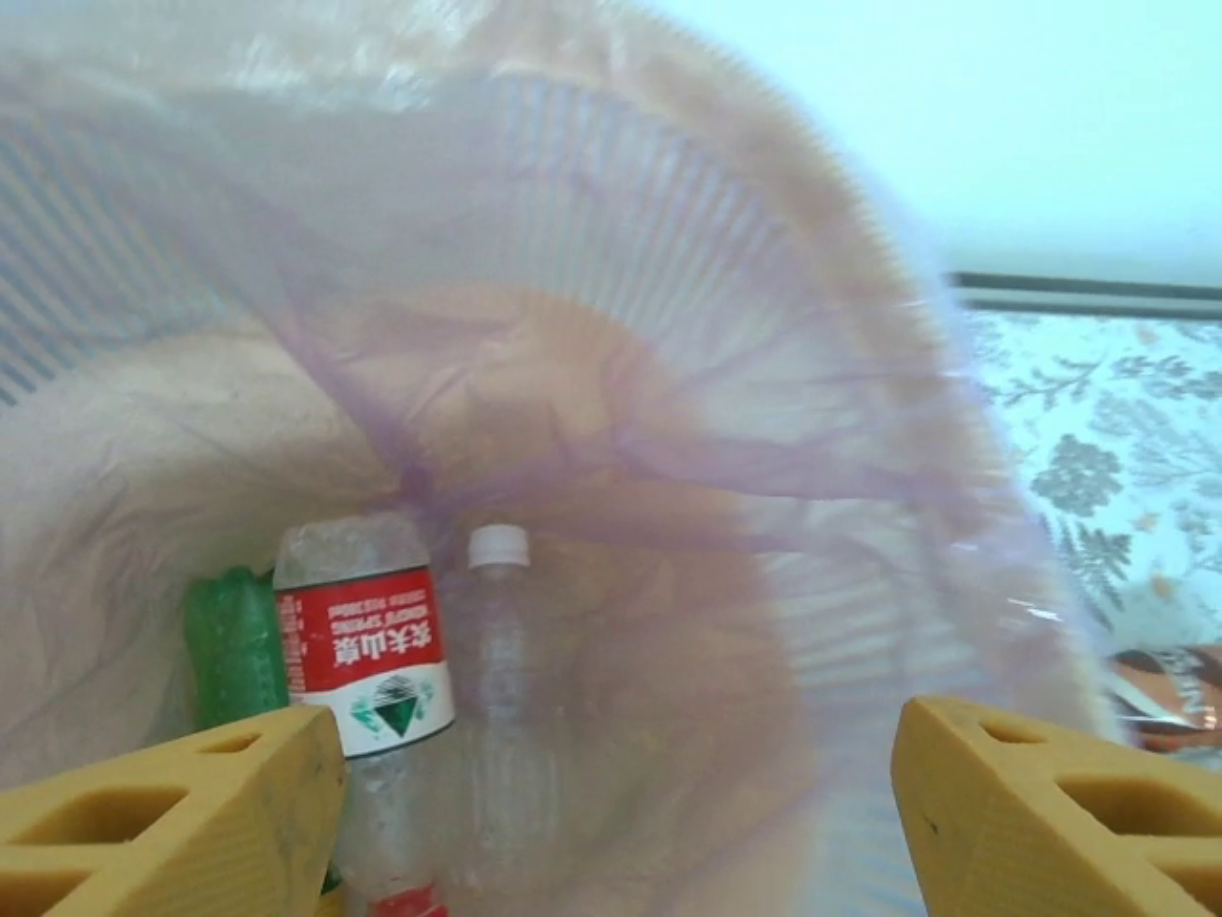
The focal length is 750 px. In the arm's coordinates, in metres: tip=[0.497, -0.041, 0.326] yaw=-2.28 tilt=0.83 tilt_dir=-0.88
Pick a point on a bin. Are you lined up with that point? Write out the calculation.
Bin: pixel (802, 478)
Spot straight below the gripper: (516, 751)
Error right in the picture ≈ 0.059 m
Error up in the picture ≈ 0.061 m
Picture right, in the arm's axes = (cos(yaw), sin(yaw)) = (cos(-2.28), sin(-2.28)) = (-0.651, -0.759)
Picture up, in the arm's axes = (-sin(yaw), cos(yaw)) = (0.759, -0.651)
Move = error right × picture right + error up × picture up = 0.059 × (-0.651, -0.759) + 0.061 × (0.759, -0.651) = (0.008, -0.084) m
Target = tip + move = (0.497, -0.041) + (0.008, -0.084) = (0.505, -0.125) m
Length of the move = √(0.008² + (-0.084)²) = 0.084 m
Lined up (within 0.02 m)? 0.084 ≥ 0.02, so no
